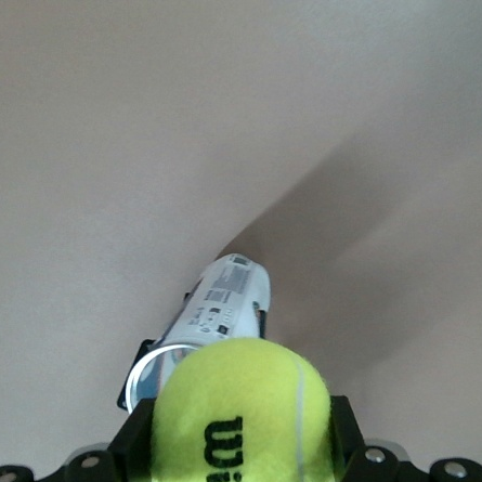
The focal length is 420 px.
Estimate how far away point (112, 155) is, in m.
0.40
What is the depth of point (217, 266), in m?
0.39
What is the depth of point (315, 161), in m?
0.39
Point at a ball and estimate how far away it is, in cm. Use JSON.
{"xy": [241, 446], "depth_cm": 12.2}
